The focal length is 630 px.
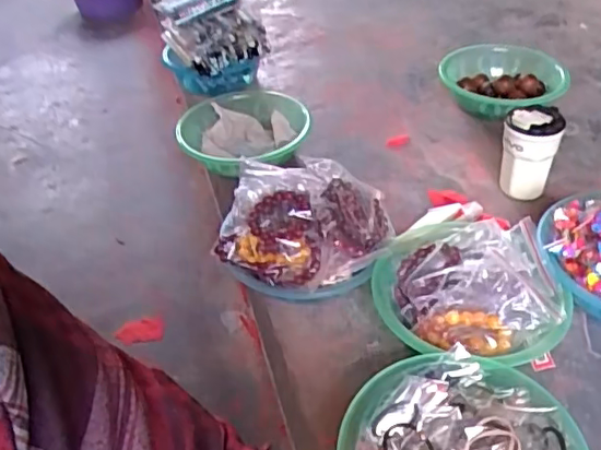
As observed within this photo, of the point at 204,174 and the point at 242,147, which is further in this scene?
the point at 204,174

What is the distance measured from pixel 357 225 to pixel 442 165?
1.150 ft

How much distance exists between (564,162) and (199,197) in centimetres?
78.4

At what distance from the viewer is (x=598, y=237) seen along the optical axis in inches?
31.24

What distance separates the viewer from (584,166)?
107.9 cm

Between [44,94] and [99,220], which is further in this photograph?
[44,94]

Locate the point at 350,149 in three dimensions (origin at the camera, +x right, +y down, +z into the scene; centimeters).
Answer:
(9.5, -14.6, 120.9)

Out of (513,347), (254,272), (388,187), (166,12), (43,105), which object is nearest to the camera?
(513,347)

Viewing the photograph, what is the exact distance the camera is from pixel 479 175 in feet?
3.53

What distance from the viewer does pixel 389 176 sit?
3.646 feet

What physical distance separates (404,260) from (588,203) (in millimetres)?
263

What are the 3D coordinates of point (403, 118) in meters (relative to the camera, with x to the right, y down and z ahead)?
(0.200, -0.207, 1.221)

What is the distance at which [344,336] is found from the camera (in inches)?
33.14

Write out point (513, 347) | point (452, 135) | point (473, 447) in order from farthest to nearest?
point (452, 135) > point (513, 347) > point (473, 447)

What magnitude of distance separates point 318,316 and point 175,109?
4.050 ft

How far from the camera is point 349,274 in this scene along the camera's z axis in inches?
32.69

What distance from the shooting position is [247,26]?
1395mm

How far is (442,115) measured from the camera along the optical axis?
4.039ft

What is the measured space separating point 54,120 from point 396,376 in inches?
56.66

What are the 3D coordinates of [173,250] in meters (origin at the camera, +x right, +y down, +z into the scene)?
(-0.267, 0.054, 1.320)

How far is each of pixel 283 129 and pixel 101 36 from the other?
151.6 centimetres

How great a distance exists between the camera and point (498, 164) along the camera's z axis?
3.463 ft
